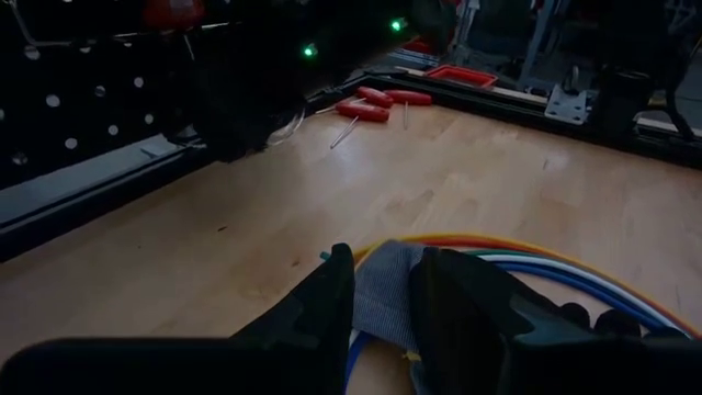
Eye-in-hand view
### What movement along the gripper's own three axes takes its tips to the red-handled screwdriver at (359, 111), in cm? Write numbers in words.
left zero centimetres / up zero centimetres / forward forty-one centimetres

